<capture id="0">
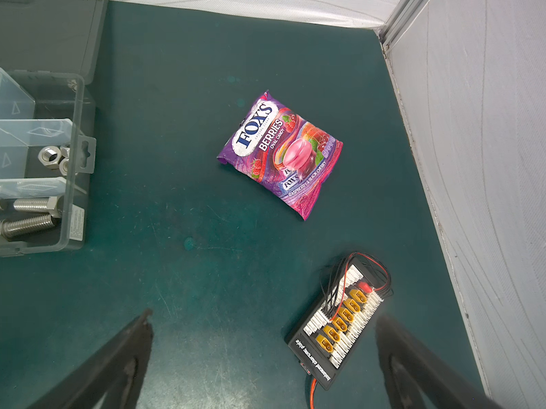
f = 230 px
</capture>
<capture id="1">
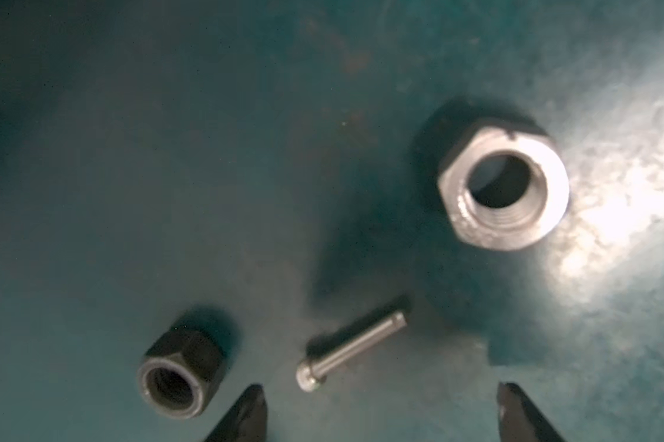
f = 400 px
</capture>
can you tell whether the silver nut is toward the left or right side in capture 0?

left

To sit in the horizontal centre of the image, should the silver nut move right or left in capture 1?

left

